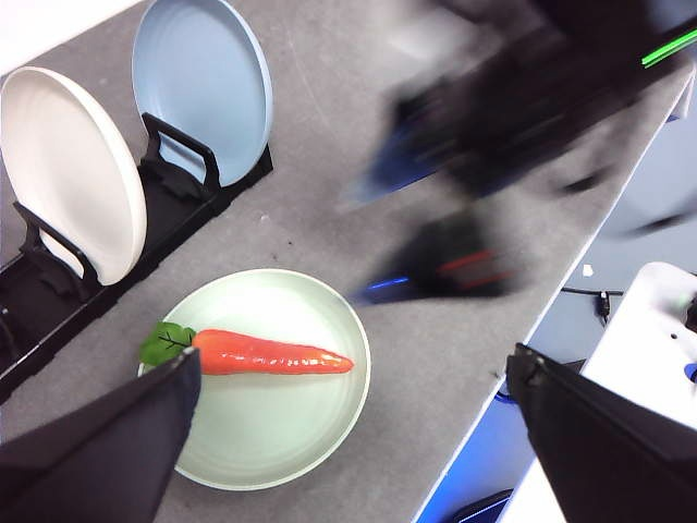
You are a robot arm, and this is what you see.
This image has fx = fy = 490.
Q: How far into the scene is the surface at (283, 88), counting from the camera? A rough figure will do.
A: Approximately 69 centimetres.
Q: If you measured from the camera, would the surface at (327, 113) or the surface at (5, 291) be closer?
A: The surface at (5, 291).
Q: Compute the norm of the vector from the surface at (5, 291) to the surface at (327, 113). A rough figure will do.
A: Approximately 42 centimetres.
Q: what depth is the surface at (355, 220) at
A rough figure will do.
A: Approximately 55 centimetres.
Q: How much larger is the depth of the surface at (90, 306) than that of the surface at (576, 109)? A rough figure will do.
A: Approximately 24 centimetres.
